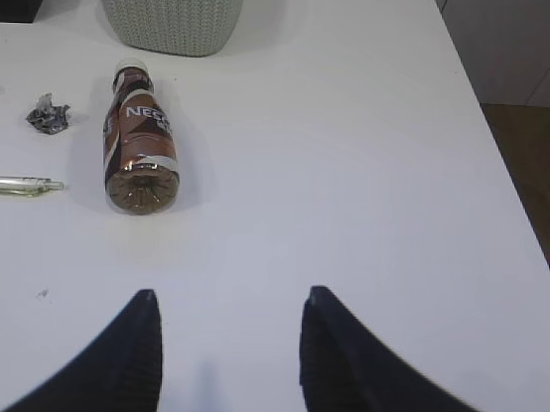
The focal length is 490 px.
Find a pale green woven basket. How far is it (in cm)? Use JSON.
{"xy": [178, 17], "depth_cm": 49.0}
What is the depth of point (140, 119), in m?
0.391
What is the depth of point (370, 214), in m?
0.417
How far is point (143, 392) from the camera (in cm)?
9.7
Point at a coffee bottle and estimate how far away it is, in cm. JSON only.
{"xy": [140, 159], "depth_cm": 36.3}
